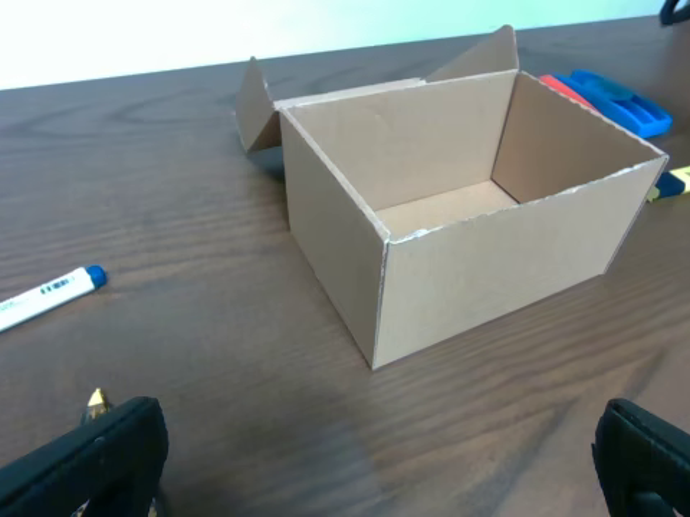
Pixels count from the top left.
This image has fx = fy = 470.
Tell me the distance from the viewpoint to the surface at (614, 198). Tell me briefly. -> From where the picture was taken, the surface at (614, 198) is about 0.265 metres away.
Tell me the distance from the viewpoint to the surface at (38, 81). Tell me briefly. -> From where the picture was taken, the surface at (38, 81) is about 0.518 metres away.
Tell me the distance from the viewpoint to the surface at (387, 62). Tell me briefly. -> From where the picture was taken, the surface at (387, 62) is about 0.603 metres away.
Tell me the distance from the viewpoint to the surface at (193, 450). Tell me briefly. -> From where the picture was taken, the surface at (193, 450) is about 0.234 metres away.
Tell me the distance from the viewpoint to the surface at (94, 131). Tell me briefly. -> From where the picture was taken, the surface at (94, 131) is about 0.452 metres away.
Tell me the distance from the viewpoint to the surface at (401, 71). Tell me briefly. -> From where the picture was taken, the surface at (401, 71) is about 0.585 metres away.
